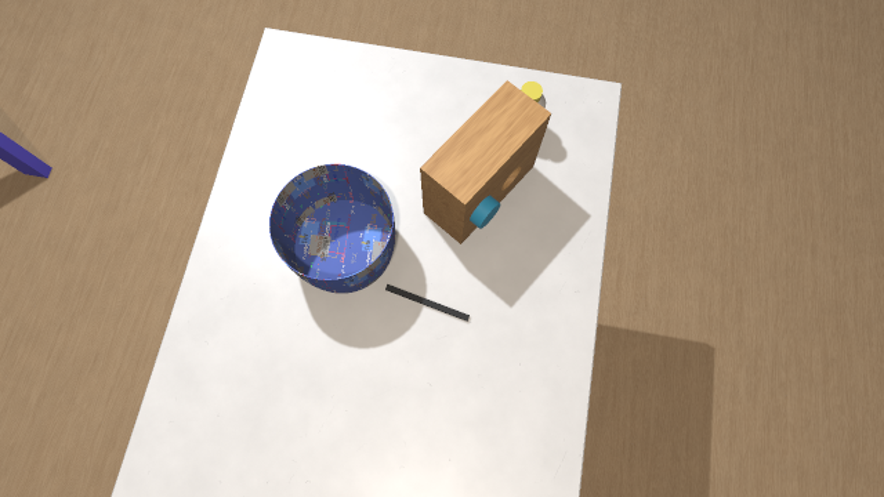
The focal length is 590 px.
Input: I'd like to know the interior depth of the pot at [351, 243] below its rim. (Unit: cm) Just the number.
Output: 10.3
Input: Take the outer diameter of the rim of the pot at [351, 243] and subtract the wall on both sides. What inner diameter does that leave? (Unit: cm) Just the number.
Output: 15.7
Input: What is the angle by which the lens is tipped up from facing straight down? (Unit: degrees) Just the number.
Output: 18
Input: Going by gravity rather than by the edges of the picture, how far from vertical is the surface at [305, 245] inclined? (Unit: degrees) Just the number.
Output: 90
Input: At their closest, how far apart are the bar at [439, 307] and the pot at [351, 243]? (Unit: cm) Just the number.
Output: 1.5
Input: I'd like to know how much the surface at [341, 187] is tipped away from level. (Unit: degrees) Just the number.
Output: 84
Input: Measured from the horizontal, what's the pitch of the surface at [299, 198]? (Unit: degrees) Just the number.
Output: 86
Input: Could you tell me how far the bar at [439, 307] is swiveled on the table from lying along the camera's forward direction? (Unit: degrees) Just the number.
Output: 69
